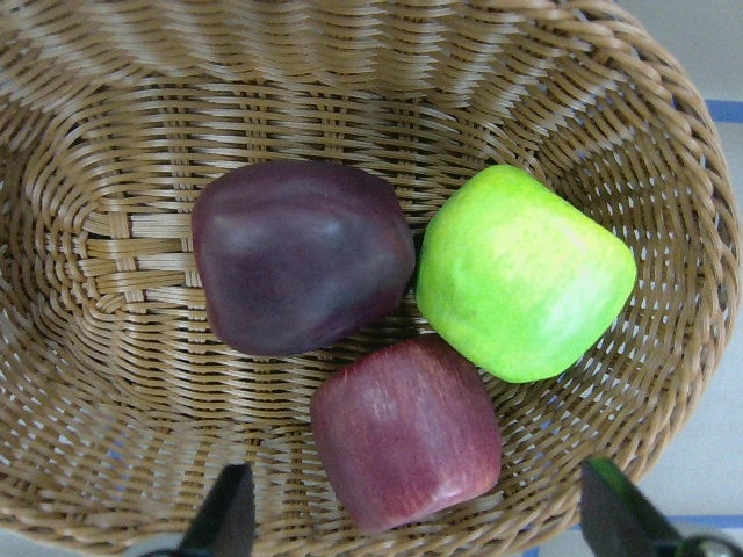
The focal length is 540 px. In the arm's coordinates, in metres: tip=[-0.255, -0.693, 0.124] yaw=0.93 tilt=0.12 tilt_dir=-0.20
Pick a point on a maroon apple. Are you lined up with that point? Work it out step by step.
Maroon apple: at (406, 429)
Spot straight below the gripper: (398, 403)
Error right in the image ≈ 0.003 m
Error up in the image ≈ -0.009 m
Image right, in the arm's axes = (cos(yaw), sin(yaw)) = (cos(0.93), sin(0.93)) = (0.598, 0.802)
Image up, in the arm's axes = (-sin(yaw), cos(yaw)) = (-0.802, 0.598)
Move = error right × image right + error up × image up = 0.003 × (0.598, 0.802) + (-0.009) × (-0.802, 0.598) = (0.009, -0.003) m
Goal = tip + move = (-0.255, -0.693) + (0.009, -0.003) = (-0.246, -0.696) m
Distance to move = √(0.009² + (-0.003)²) = 0.009 m
Lined up (within 0.02 m)? 0.009 < 0.02, so yes
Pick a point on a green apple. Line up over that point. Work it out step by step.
Green apple: at (525, 279)
Spot straight below the gripper: (398, 403)
Error right in the image ≈ 0.045 m
Error up in the image ≈ 0.048 m
Image right, in the arm's axes = (cos(yaw), sin(yaw)) = (cos(0.93), sin(0.93)) = (0.598, 0.802)
Image up, in the arm's axes = (-sin(yaw), cos(yaw)) = (-0.802, 0.598)
Move = error right × image right + error up × image up = 0.045 × (0.598, 0.802) + 0.048 × (-0.802, 0.598) = (-0.012, 0.065) m
Goal = tip + move = (-0.255, -0.693) + (-0.012, 0.065) = (-0.267, -0.628) m
Distance to move = √((-0.012)² + 0.065²) = 0.066 m
Lined up before the move (within 0.02 m)? 0.066 ≥ 0.02, so no
